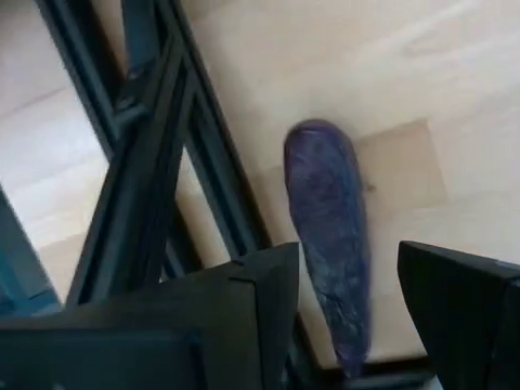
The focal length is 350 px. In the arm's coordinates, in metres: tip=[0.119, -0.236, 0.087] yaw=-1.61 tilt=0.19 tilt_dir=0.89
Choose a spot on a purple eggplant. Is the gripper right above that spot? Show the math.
Purple eggplant: pixel (324, 239)
Going straight down, the gripper lands at: (354, 198)
Error right in the picture ≈ -0.016 m
Error up in the picture ≈ -0.025 m
Picture right, in the arm's axes = (cos(yaw), sin(yaw)) = (cos(-1.61), sin(-1.61)) = (-0.039, -0.999)
Picture up, in the arm's axes = (-sin(yaw), cos(yaw)) = (0.999, -0.039)
Move = error right × picture right + error up × picture up = -0.016 × (-0.039, -0.999) + (-0.025) × (0.999, -0.039) = (-0.024, 0.017) m
Goal = tip + move = (0.119, -0.236) + (-0.024, 0.017) = (0.095, -0.219) m
Distance to move = √((-0.024)² + 0.017²) = 0.029 m
Lined up (within 0.02 m)? 0.029 ≥ 0.02, so no
